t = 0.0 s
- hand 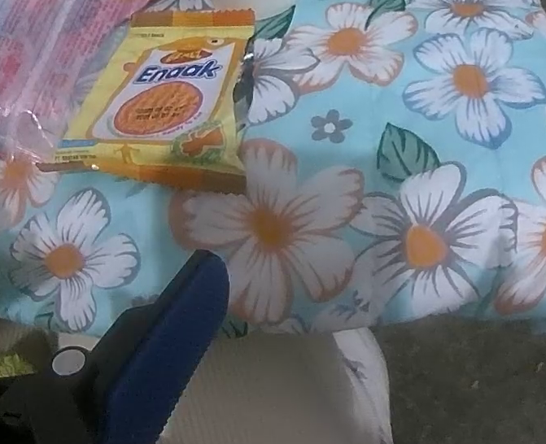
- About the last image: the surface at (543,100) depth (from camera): 19.7 cm
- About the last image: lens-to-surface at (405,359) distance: 63.5 cm
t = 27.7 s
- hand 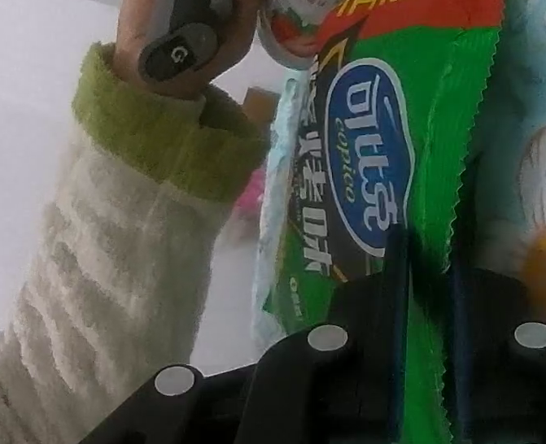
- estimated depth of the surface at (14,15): 132.5 cm
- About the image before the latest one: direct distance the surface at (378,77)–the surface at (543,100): 7.8 cm
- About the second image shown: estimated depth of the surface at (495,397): 6.9 cm
